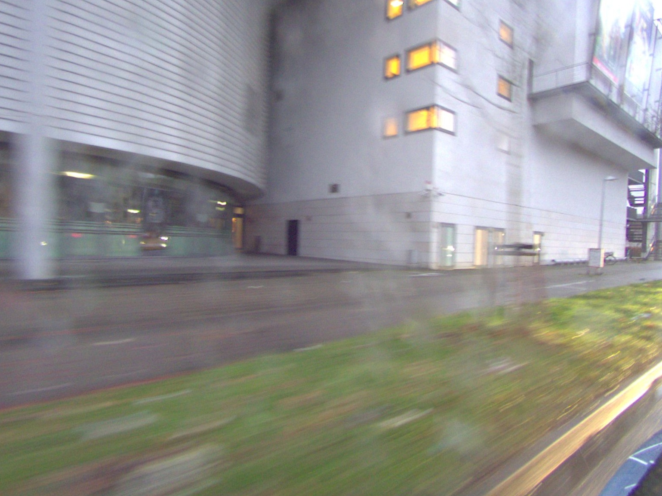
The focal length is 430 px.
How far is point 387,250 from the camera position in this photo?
2200 cm

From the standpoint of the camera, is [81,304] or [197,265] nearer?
[81,304]

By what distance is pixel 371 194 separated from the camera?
2270 centimetres

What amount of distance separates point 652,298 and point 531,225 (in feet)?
58.4

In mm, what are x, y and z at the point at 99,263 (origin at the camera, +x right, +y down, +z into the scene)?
(-7039, 459, 12523)

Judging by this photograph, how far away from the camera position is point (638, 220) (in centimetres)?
4992

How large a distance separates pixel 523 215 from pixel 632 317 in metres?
19.7

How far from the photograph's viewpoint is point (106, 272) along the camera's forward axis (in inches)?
427

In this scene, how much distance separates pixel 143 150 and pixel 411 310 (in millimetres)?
9557

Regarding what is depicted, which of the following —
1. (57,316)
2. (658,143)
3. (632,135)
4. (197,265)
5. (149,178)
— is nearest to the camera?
(57,316)

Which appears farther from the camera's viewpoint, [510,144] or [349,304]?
[510,144]

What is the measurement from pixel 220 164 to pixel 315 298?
9.01m

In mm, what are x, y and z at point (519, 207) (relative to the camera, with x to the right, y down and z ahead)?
(11100, -2276, 26108)

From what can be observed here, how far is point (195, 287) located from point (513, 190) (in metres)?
21.0

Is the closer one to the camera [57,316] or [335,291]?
[57,316]

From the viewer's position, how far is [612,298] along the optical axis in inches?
408

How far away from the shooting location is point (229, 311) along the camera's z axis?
730cm

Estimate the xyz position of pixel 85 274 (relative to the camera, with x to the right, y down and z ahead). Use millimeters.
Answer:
(-6154, 634, 10285)

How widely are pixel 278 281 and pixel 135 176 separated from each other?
709cm

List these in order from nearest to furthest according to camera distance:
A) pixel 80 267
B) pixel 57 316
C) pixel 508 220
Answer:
pixel 57 316
pixel 80 267
pixel 508 220

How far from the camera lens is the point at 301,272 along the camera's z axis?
46.8ft

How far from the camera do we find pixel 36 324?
565cm

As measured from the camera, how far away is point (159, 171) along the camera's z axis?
16.0 meters
